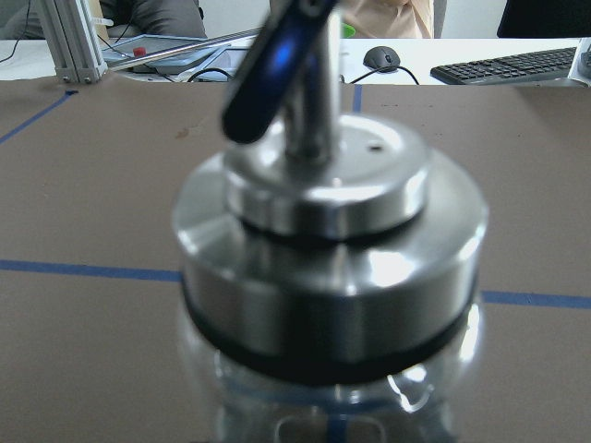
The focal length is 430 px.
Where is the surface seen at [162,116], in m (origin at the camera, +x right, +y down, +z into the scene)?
(-0.165, -0.127, 0.526)

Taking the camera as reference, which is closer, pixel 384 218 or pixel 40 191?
pixel 384 218

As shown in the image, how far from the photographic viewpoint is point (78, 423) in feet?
0.69

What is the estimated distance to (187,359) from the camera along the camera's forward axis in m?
0.24

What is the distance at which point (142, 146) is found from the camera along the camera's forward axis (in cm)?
46.1

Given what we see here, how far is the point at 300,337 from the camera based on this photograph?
6.5 cm

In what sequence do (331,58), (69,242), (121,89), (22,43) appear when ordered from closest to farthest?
(331,58), (69,242), (121,89), (22,43)

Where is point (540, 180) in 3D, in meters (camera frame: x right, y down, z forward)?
(0.220, -0.036, 0.385)

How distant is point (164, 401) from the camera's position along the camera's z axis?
0.716ft

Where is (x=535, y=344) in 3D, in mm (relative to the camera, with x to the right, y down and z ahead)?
(135, 71, 242)

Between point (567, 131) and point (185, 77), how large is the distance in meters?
0.75

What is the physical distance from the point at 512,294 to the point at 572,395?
71 mm

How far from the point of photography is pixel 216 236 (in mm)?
70

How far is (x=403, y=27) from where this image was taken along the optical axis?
4.203 ft

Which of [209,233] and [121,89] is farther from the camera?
[121,89]

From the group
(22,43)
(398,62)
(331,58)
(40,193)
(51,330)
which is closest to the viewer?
(331,58)

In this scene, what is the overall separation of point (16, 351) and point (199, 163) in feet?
0.77

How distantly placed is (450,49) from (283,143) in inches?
45.63

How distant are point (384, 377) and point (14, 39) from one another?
1693mm

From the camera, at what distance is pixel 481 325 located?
25.4cm

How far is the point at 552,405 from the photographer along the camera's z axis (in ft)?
0.69

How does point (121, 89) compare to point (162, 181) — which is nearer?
point (162, 181)

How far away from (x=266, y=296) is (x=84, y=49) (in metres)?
0.65
